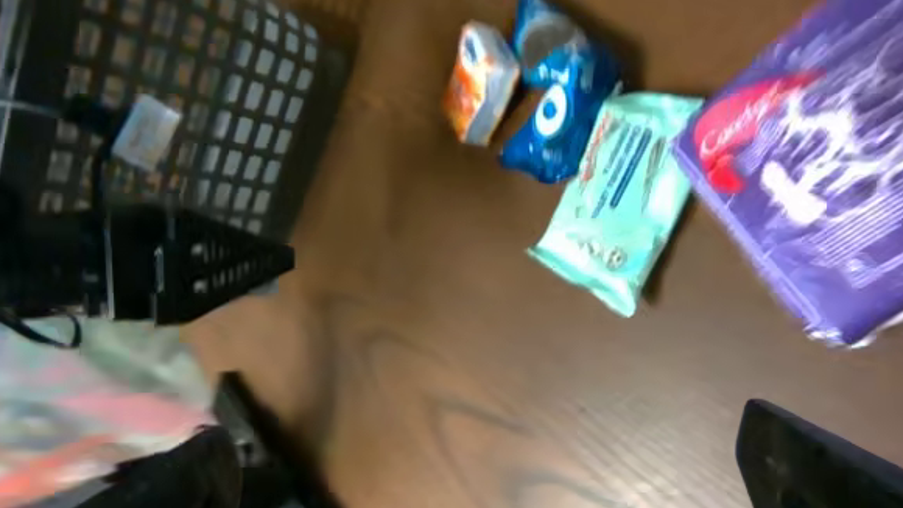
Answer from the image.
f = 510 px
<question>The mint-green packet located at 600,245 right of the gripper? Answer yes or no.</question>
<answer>Yes.</answer>
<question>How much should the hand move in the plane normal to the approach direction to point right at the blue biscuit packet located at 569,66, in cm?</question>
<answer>The gripper should go 5.5 cm right and 5.8 cm up.</answer>
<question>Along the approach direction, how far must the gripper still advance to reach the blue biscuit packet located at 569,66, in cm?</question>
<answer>Close to 25.4 cm.</answer>
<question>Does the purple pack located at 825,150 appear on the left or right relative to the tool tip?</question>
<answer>Right, as far as I can tell.</answer>
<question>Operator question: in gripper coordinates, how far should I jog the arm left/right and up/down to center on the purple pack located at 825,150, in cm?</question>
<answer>To center the purple pack located at 825,150 on the tool axis, the gripper moves 13.9 cm right and 3.3 cm up.</answer>
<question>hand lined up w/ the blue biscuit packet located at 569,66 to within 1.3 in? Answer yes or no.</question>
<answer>No.</answer>
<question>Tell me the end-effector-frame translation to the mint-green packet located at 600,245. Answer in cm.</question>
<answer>The TCP reaches the mint-green packet located at 600,245 after a tool-frame translation of 7.4 cm right, 3.9 cm down and 20.8 cm forward.</answer>
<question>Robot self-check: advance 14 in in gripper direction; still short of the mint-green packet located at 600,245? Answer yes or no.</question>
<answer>No.</answer>
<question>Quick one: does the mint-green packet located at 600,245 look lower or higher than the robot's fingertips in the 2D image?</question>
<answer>In the 2D image, the mint-green packet located at 600,245 appears higher than the robot's fingertips.</answer>
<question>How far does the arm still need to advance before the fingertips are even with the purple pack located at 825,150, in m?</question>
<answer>0.129 m ahead.</answer>
